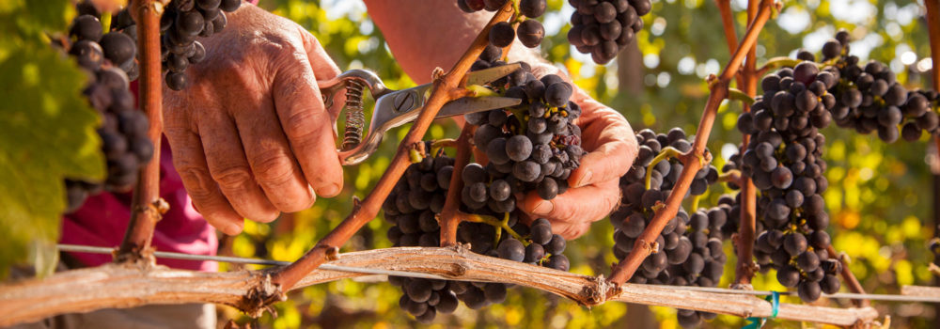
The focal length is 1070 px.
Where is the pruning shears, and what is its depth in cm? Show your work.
Location: (397, 105)
Edges: (327, 107), (521, 100)
Size in pixels = sqrt((521 - 327)**2 + (107 - 100)**2) = 194 px
Physical size ~ 11.5 cm
Distance from the camera = focal length * physical size / size in pixels = 1070 * 11.5 / 194 = 63.4 cm
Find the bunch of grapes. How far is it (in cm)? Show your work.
Location: (792, 176)
Edges: (787, 69), (804, 300)
Size in pixels = sqrt((804 - 787)**2 + (300 - 69)**2) = 232 px
Physical size ~ 14.9 cm
Distance from the camera = focal length * physical size / size in pixels = 1070 * 14.9 / 232 = 68.7 cm
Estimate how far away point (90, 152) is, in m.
0.393
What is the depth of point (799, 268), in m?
0.692
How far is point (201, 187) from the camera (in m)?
0.675
